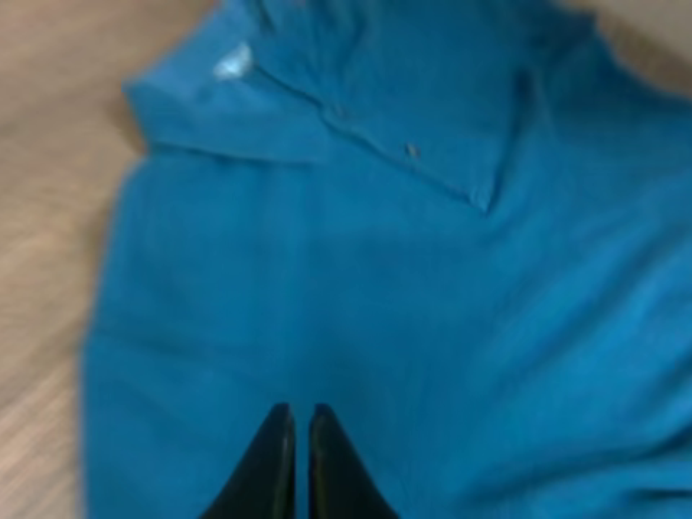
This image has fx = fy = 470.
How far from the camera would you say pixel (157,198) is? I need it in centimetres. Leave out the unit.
26.3
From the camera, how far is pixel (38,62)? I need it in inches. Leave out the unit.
11.2
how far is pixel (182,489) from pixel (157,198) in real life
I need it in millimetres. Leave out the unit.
155
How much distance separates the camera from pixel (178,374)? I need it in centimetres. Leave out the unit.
22.2
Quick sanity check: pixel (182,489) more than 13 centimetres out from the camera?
Yes.
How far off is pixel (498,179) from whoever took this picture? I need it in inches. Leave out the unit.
14.2
